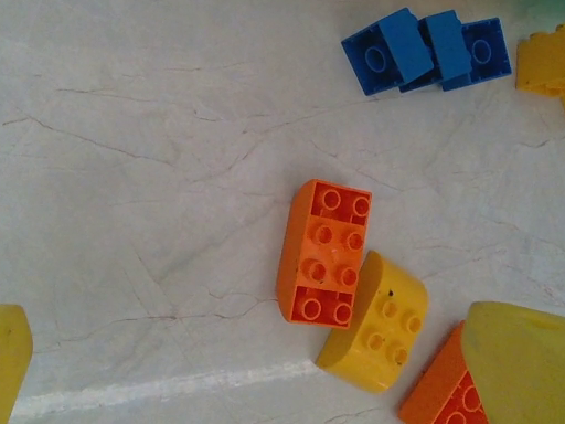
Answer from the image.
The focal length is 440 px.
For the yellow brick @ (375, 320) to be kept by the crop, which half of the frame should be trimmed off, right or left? left
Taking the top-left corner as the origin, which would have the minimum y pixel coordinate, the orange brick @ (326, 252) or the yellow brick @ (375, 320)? the orange brick
